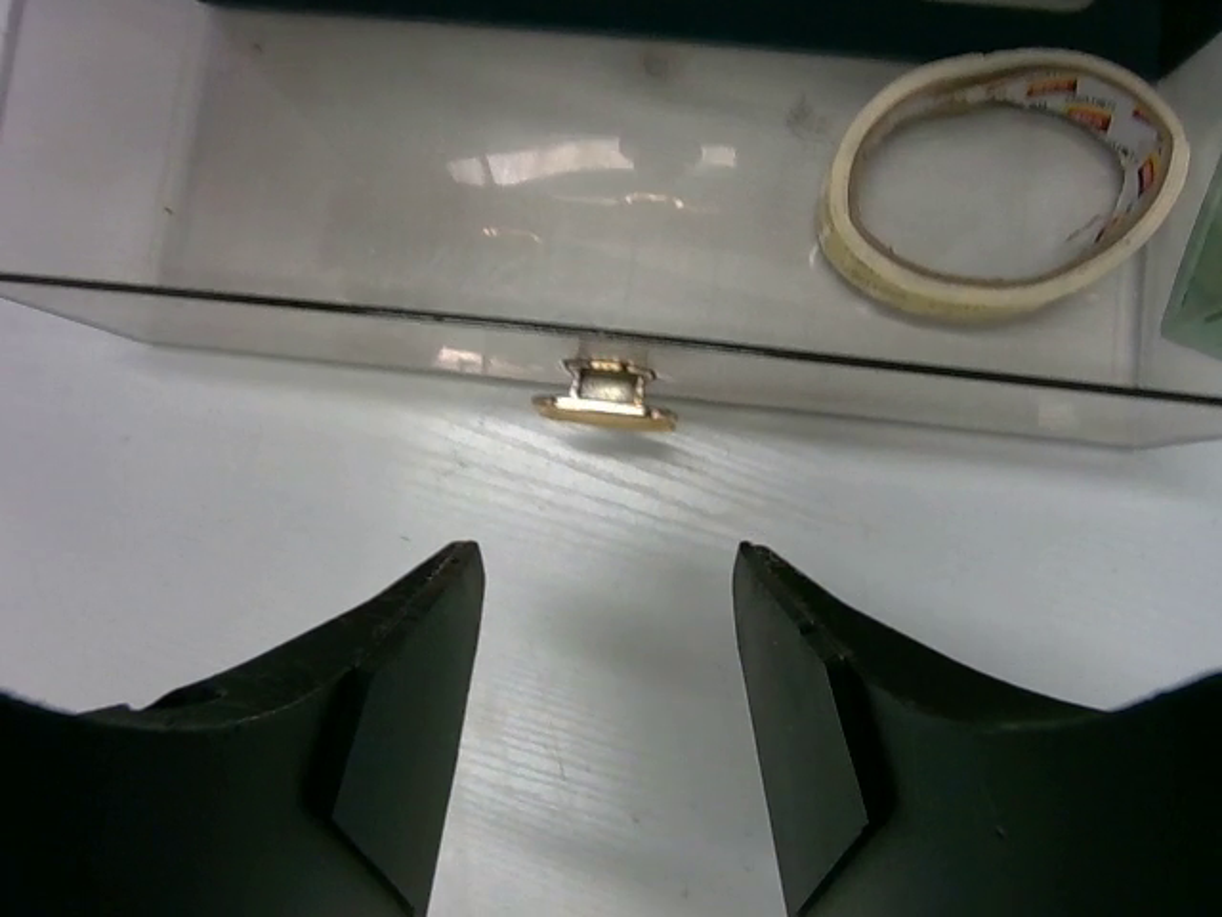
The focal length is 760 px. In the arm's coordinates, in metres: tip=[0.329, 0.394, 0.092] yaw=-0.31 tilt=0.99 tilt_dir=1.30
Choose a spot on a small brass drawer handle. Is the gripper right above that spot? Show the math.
Small brass drawer handle: at (604, 396)
Spot straight below the gripper: (625, 559)
Error right in the image: about -0.003 m
Error up in the image: about 0.043 m
Image right, in the arm's axes = (cos(yaw), sin(yaw)) = (cos(-0.31), sin(-0.31)) = (0.952, -0.305)
Image up, in the arm's axes = (-sin(yaw), cos(yaw)) = (0.305, 0.952)
Move = error right * image right + error up * image up = -0.003 * (0.952, -0.305) + 0.043 * (0.305, 0.952) = (0.010, 0.042) m
Target = tip + move = (0.329, 0.394) + (0.010, 0.042) = (0.339, 0.436) m
Length of the move = sqrt(0.010^2 + 0.042^2) = 0.043 m
Lined up (within 0.02 m)? 0.043 >= 0.02, so no
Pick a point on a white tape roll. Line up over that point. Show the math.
White tape roll: at (1089, 90)
Spot straight below the gripper: (625, 559)
Error right in the image: about 0.142 m
Error up in the image: about 0.139 m
Image right, in the arm's axes = (cos(yaw), sin(yaw)) = (cos(-0.31), sin(-0.31)) = (0.952, -0.305)
Image up, in the arm's axes = (-sin(yaw), cos(yaw)) = (0.305, 0.952)
Move = error right * image right + error up * image up = 0.142 * (0.952, -0.305) + 0.139 * (0.305, 0.952) = (0.178, 0.089) m
Target = tip + move = (0.329, 0.394) + (0.178, 0.089) = (0.507, 0.483) m
Length of the move = sqrt(0.178^2 + 0.089^2) = 0.199 m
Already lined up (within 0.02 m)? 0.199 >= 0.02, so no
